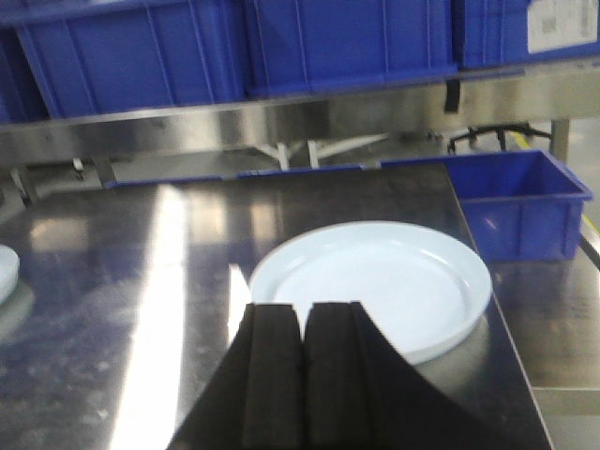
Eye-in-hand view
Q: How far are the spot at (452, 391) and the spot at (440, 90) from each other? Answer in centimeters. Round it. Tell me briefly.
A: Measured point to point, the spot at (452, 391) and the spot at (440, 90) are 41 centimeters apart.
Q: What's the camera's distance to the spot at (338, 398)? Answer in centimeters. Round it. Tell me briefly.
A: The estimated depth of the spot at (338, 398) from the camera is 8 centimeters.
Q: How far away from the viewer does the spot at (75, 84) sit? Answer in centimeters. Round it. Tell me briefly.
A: In camera coordinates, the spot at (75, 84) has a depth of 72 centimeters.
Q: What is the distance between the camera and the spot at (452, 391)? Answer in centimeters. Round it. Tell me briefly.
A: From where the picture was taken, the spot at (452, 391) is about 28 centimeters away.
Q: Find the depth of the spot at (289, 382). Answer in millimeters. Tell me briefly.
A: The depth of the spot at (289, 382) is 86 millimeters.
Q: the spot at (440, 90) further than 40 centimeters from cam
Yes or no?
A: Yes
